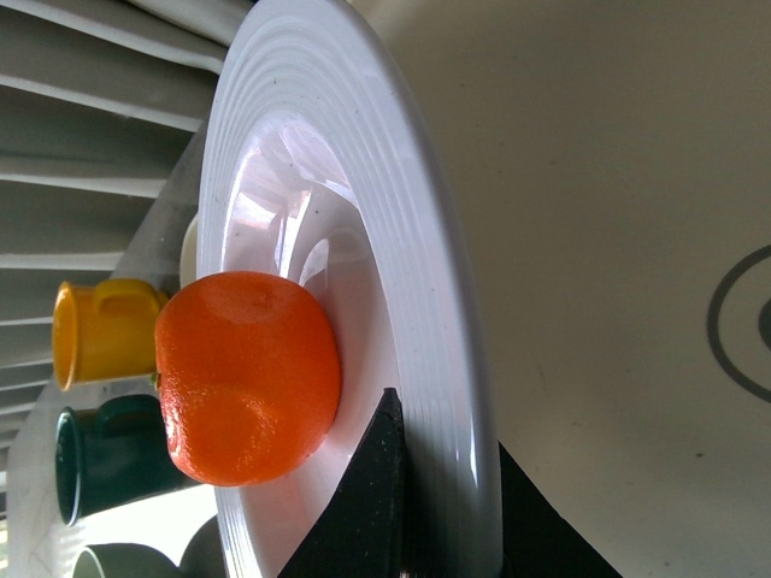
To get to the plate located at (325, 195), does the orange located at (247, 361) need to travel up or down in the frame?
up

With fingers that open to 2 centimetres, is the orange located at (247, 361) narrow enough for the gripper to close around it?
no

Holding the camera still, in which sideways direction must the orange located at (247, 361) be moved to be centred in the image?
right

